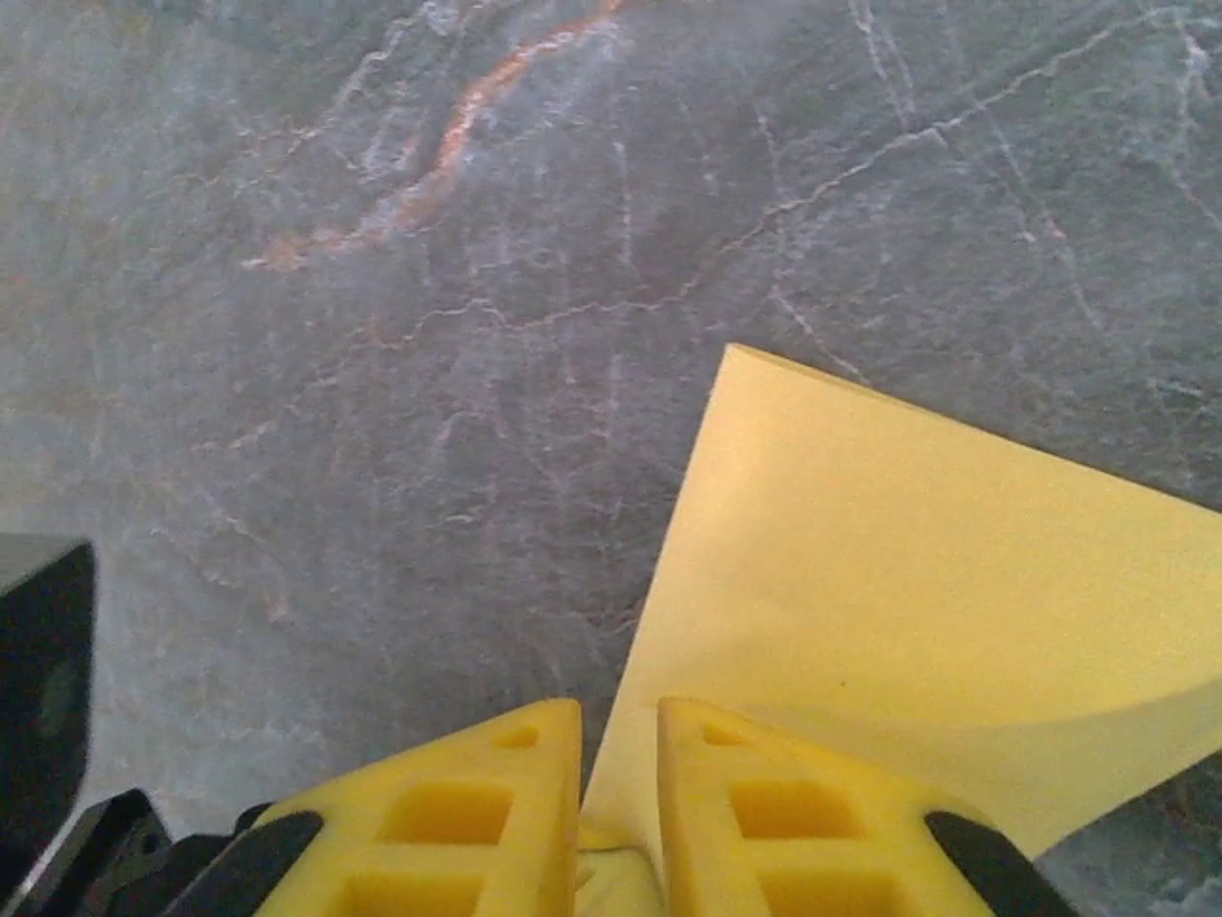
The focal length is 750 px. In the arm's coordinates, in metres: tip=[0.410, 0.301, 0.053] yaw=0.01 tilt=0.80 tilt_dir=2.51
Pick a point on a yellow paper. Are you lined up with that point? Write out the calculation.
Yellow paper: at (948, 602)
Going straight down, the gripper lands at: (749, 673)
Error right in the picture ~ 0.030 m
Error up in the picture ~ 0.016 m
Picture right, in the arm's axes = (cos(yaw), sin(yaw)) = (cos(0.01), sin(0.01)) = (1.000, 0.010)
Picture up, in the arm's axes = (-sin(yaw), cos(yaw)) = (-0.010, 1.000)
Move = error right * picture right + error up * picture up = 0.030 * (1.000, 0.010) + 0.016 * (-0.010, 1.000) = (0.030, 0.016) m
Target = tip + move = (0.410, 0.301) + (0.030, 0.016) = (0.440, 0.317) m
Length of the move = sqrt(0.030**2 + 0.016**2) = 0.034 m
Lined up (within 0.02 m)? 0.034 >= 0.02, so no
